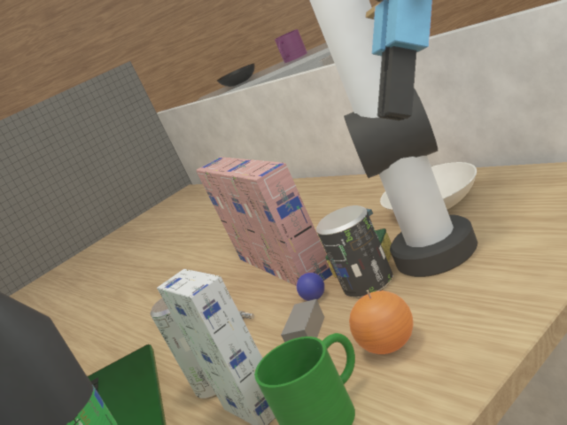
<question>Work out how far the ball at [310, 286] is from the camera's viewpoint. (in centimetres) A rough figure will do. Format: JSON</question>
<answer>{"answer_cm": 88}</answer>
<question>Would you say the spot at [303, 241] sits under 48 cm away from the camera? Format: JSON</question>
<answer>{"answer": false}</answer>
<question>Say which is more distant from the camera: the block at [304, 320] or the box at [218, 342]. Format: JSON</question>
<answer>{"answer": "block"}</answer>
